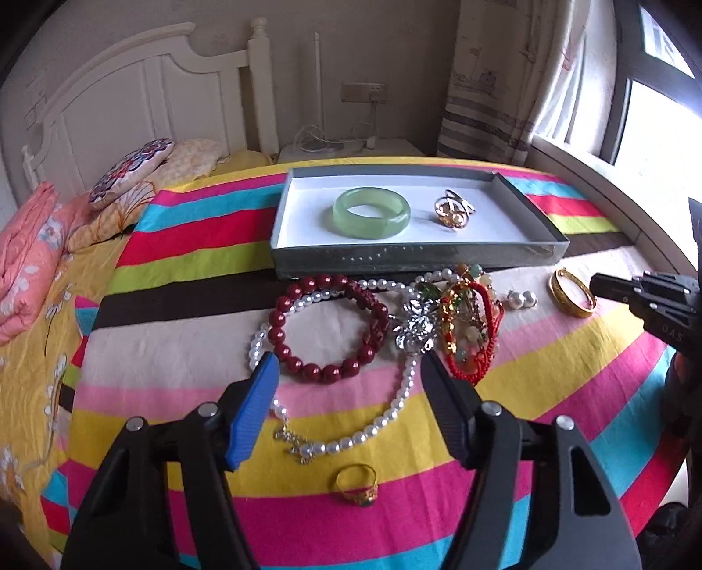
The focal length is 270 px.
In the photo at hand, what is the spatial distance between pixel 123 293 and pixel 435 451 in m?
0.302

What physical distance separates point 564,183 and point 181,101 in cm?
126.3

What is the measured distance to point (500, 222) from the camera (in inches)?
11.02

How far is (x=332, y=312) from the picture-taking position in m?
0.192

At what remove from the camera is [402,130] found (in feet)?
3.235

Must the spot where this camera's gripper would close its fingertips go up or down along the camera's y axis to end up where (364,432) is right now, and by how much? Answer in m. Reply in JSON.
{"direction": "down", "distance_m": 0.043}

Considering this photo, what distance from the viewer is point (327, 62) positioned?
747mm

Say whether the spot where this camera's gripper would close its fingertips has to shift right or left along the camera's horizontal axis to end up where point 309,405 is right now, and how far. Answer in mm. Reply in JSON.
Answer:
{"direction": "left", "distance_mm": 23}

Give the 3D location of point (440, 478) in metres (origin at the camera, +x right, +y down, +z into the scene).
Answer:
(0.048, 0.102, 0.113)

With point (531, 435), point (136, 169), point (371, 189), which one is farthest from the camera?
point (136, 169)

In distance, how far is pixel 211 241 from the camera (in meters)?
0.255

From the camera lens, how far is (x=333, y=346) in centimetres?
17.4

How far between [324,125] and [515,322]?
1031 millimetres

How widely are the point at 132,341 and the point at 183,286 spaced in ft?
0.233

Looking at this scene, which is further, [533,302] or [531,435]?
[533,302]

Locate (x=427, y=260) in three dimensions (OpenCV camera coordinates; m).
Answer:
(0.062, -0.023, 0.210)

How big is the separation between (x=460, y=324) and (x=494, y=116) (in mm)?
840

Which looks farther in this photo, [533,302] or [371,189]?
[371,189]

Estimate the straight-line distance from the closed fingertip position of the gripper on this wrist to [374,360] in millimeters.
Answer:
40

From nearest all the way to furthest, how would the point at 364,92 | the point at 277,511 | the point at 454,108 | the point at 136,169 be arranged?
1. the point at 277,511
2. the point at 136,169
3. the point at 454,108
4. the point at 364,92

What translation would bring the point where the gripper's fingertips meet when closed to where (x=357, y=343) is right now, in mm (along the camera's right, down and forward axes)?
(5, 1, 44)

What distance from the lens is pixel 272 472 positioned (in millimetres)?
116

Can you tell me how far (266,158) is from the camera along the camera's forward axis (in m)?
0.854

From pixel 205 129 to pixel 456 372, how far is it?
3.728 feet

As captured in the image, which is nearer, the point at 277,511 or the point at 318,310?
the point at 277,511

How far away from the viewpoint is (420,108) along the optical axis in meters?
0.920

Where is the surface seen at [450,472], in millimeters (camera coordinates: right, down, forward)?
(55, 100, 115)
